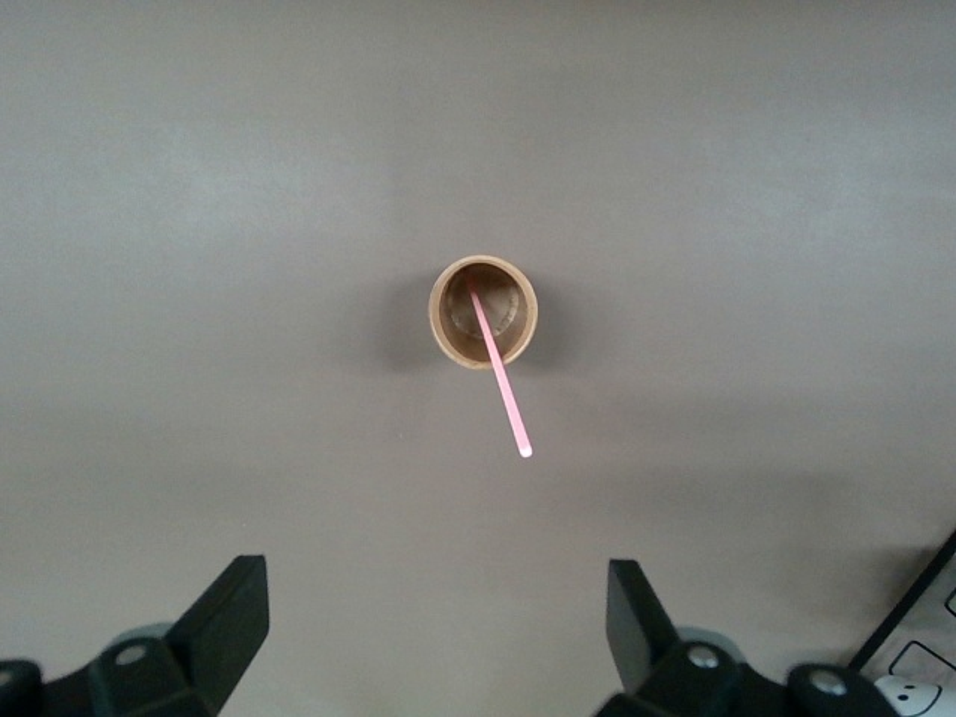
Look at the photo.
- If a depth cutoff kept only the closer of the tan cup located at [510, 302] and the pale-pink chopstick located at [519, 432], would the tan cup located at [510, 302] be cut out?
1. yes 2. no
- 1.
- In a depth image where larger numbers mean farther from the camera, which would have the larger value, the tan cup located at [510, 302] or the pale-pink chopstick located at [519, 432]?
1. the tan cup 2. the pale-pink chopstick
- 1.
